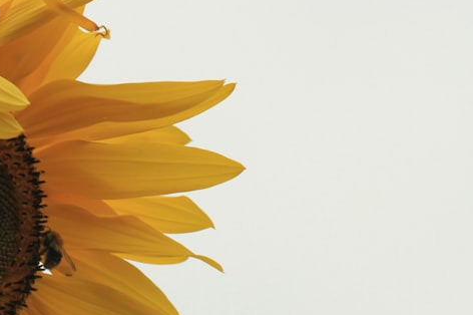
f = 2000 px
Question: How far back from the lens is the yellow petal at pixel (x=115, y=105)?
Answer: Approx. 90.0 cm

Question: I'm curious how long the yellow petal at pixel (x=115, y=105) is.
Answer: Approx. 9.7 cm

